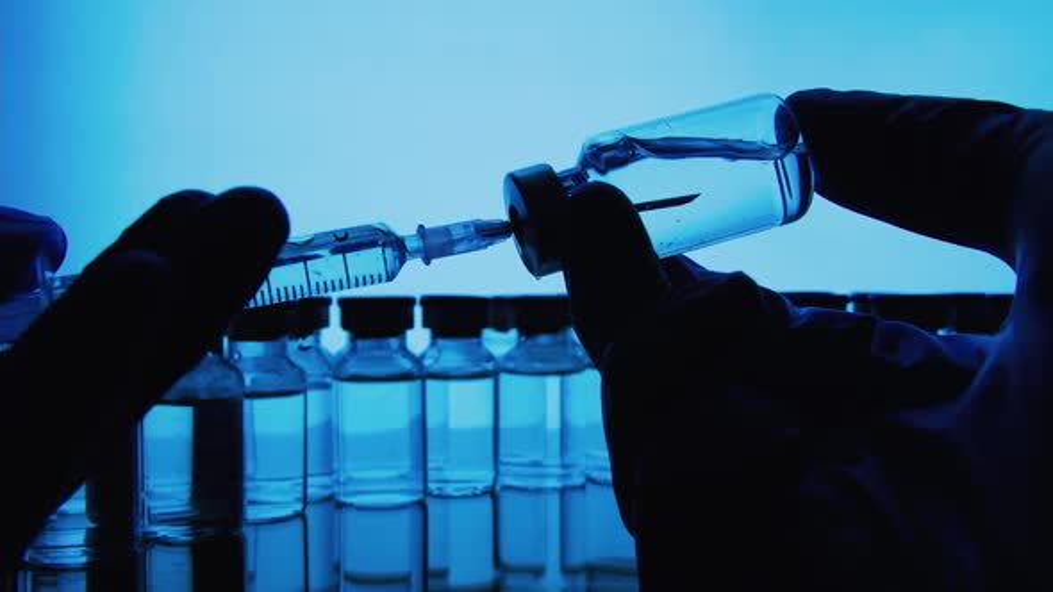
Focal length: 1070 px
Whats the length of the glass vial at pixel (673, 180)
Answer in centimeters.

5.2 cm

Tell me if the glass vial at pixel (673, 180) would slide into a 1.2 cm opening without touching the sides. Answer yes or no.

no

So how far is the syringe at pixel (343, 259) from the glass vial at pixel (673, 180)? Answer in centimeters.

5.8 cm

Report the depth value at the glass vial at pixel (673, 180). Answer in centimeters.

18.3 cm

